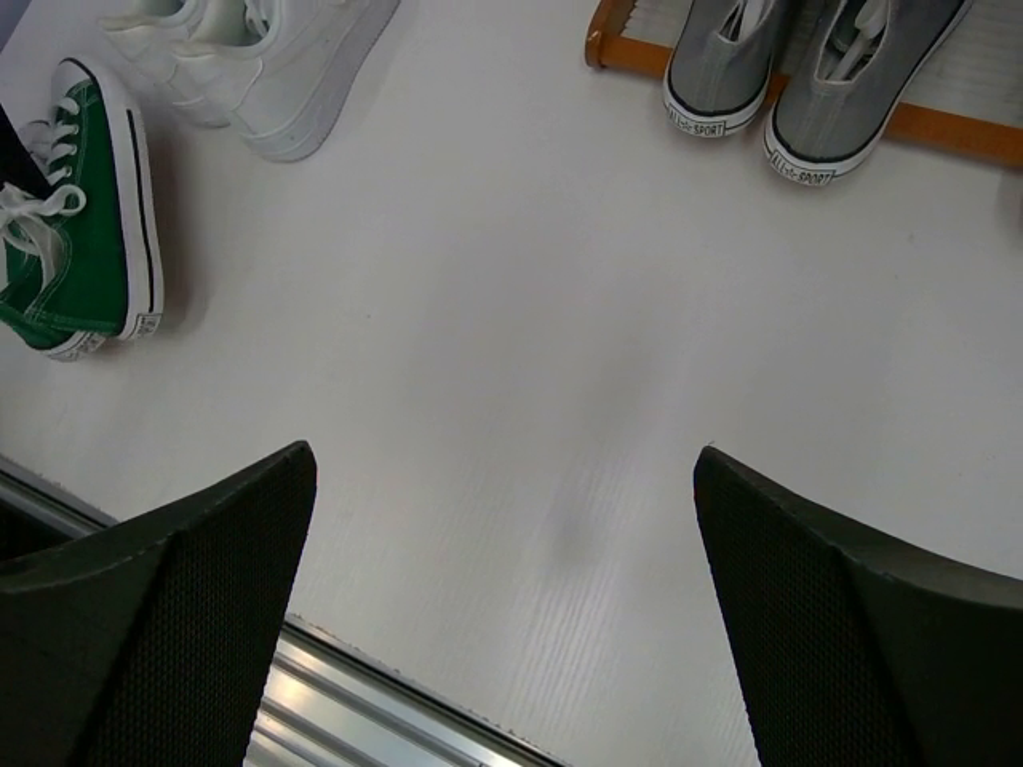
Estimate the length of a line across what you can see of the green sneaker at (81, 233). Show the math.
True size ~ 22.8 cm
Edges: (81, 59), (81, 355)
Size in the image = 355 - 59 = 296 px
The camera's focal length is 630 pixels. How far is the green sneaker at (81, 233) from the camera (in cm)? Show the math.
Depth = focal length * true size / size in the image = 630 * 22.8 / 296 = 48.5 cm
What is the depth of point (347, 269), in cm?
48.7
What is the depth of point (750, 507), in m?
0.11
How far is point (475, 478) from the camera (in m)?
0.43
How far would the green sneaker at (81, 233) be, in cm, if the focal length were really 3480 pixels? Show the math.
Depth = focal length * true size / size in the image = 3480 * 22.8 / 296 = 268.1 cm
